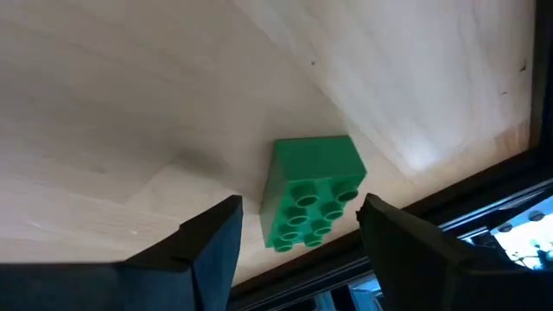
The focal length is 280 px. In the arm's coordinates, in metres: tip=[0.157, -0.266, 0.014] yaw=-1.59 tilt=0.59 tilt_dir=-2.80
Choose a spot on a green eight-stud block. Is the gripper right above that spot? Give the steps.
Green eight-stud block: at (317, 172)
Spot straight below the gripper: (304, 205)
Error right in the picture ≈ 0.004 m
Error up in the picture ≈ 0.017 m
Picture right, in the arm's axes = (cos(yaw), sin(yaw)) = (cos(-1.59), sin(-1.59)) = (-0.019, -1.000)
Picture up, in the arm's axes = (-sin(yaw), cos(yaw)) = (1.000, -0.019)
Move = error right × picture right + error up × picture up = 0.004 × (-0.019, -1.000) + 0.017 × (1.000, -0.019) = (0.017, -0.004) m
Goal = tip + move = (0.157, -0.266) + (0.017, -0.004) = (0.174, -0.270) m
Distance to move = √(0.017² + (-0.004)²) = 0.017 m
Lined up (within 0.02 m)? 0.017 < 0.02, so yes
